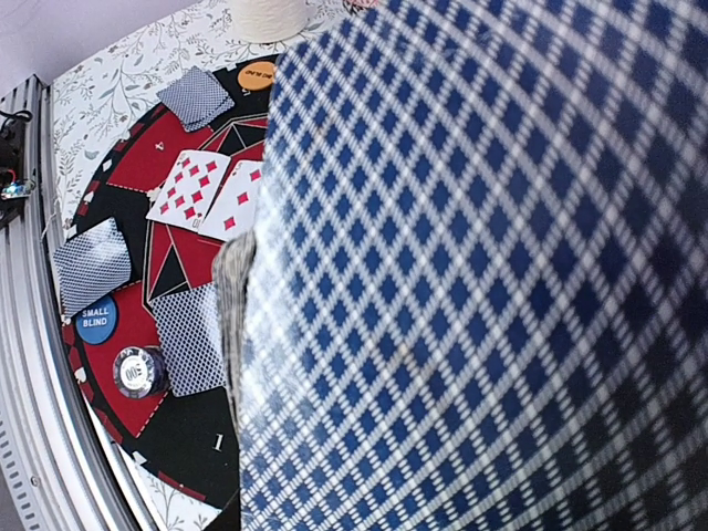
### Estimate the distance from the camera to the point at column 271, row 72. No need to be exact.
about 15 inches

### camera to the point at column 107, row 146 longer than camera to the point at column 99, row 363?
yes

### depth of the point at column 134, row 159
No need to be exact.
about 14 inches

### At what distance from the camera does the point at column 43, row 193 appear? No need to be exact.
about 13 inches

### The point at column 87, row 385 — depth? No need to be exact.
about 10 inches

